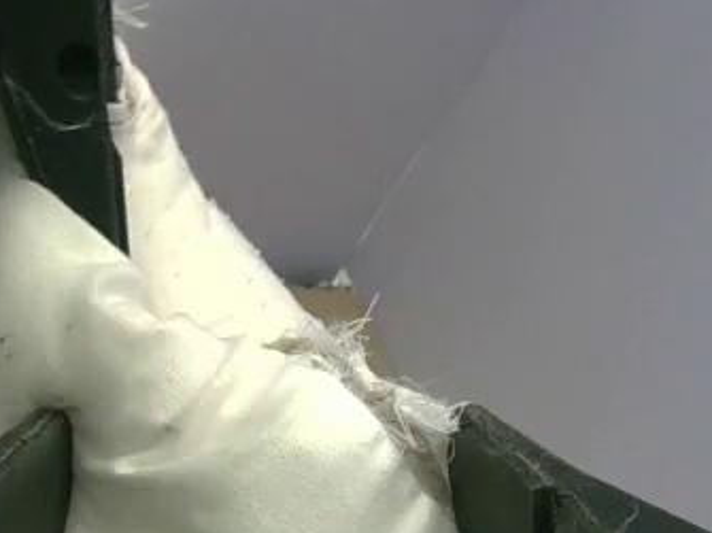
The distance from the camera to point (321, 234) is 100.8 cm.
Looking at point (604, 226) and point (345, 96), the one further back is point (345, 96).
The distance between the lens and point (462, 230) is 89.3 cm.
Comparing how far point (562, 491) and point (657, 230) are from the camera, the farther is point (657, 230).
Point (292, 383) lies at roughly 13.6 cm from the camera.
